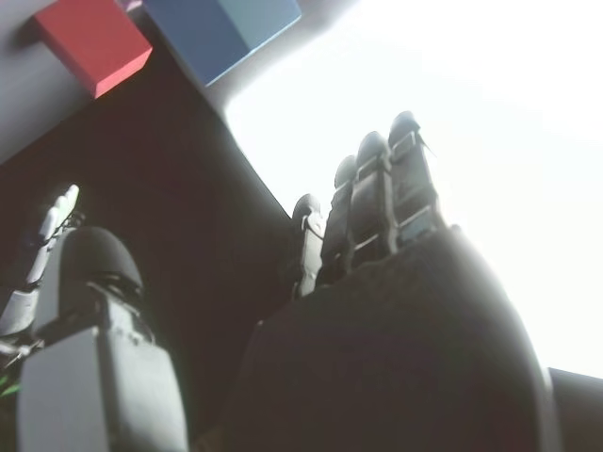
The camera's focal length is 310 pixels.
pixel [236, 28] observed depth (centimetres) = 14.9
